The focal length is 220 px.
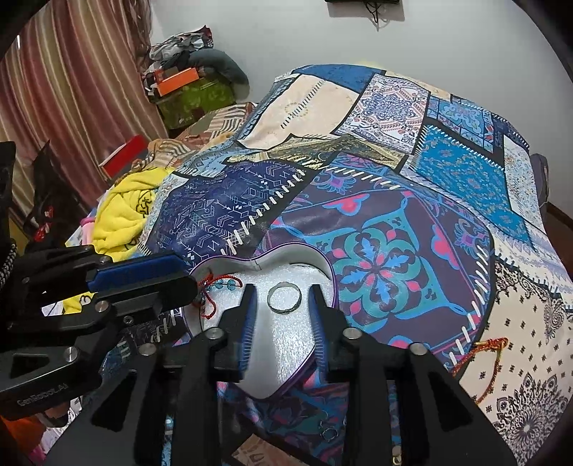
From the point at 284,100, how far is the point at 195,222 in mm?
402

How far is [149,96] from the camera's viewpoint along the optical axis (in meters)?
1.204

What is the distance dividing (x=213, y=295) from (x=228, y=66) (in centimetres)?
161.3

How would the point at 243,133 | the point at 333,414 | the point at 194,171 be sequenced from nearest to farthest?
1. the point at 333,414
2. the point at 194,171
3. the point at 243,133

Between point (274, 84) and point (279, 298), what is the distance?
59.5 cm

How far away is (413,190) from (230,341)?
207 mm

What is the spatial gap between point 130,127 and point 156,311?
1850mm

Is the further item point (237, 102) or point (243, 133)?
point (237, 102)

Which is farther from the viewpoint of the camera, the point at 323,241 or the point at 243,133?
the point at 243,133

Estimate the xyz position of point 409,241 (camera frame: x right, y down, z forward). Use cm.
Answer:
(10.2, 0.3, 15.1)

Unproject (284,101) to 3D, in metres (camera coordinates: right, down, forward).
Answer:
(0.012, -0.319, 0.452)

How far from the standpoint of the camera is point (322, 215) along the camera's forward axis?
0.605 feet

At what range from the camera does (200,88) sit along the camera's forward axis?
3.887ft

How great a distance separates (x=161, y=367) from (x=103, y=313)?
1.44 inches

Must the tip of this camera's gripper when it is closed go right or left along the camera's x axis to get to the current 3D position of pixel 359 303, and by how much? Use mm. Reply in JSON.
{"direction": "right", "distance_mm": 55}

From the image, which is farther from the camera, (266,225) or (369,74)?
(369,74)

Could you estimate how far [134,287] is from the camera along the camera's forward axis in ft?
0.277

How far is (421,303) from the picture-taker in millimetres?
126

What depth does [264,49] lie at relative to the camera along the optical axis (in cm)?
107.5

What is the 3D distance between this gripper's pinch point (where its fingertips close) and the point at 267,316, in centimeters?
1.4

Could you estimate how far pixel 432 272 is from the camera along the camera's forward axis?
5.24 inches

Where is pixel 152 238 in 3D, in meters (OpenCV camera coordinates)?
(-0.187, 0.002, 0.289)

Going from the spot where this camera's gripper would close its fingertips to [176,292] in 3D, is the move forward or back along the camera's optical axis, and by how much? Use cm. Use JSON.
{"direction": "back", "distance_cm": 3.2}

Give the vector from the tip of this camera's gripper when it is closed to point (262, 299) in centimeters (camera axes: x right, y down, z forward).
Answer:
(-1.2, 0.3, 0.9)

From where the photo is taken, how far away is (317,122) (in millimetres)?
431

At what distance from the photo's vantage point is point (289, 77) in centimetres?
49.2

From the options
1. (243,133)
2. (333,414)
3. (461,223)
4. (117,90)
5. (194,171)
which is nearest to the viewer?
(333,414)
